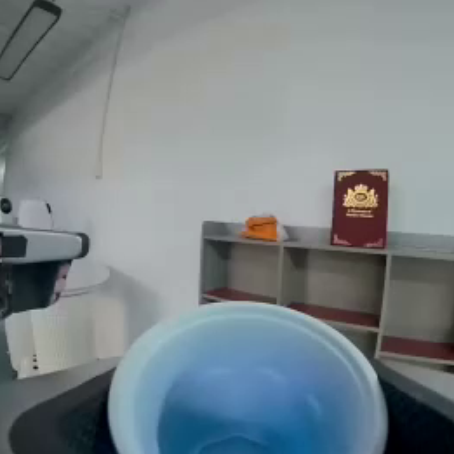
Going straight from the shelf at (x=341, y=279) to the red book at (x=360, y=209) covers 25 centimeters.
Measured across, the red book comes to 16 centimeters.
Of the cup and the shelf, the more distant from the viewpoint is the shelf.
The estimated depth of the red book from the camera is 72 centimeters.
